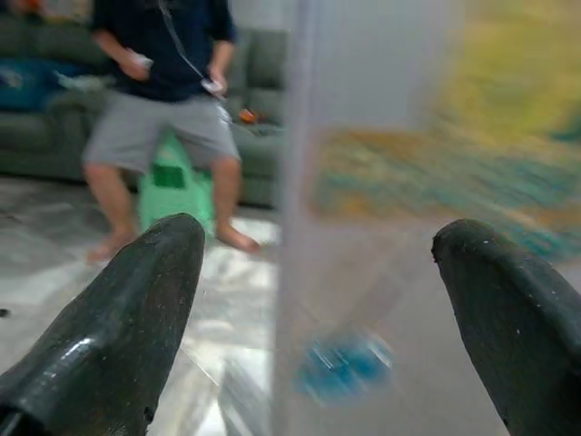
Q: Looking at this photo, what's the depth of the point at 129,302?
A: 6.2 centimeters.
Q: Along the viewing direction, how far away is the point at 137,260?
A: 7.0 centimeters.
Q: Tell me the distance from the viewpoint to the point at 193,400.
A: 95.9 centimeters.
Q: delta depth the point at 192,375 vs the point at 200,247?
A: 90.8 centimeters.
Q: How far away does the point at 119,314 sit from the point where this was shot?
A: 5.9 centimeters.
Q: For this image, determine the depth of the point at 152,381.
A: 6.6 centimeters.
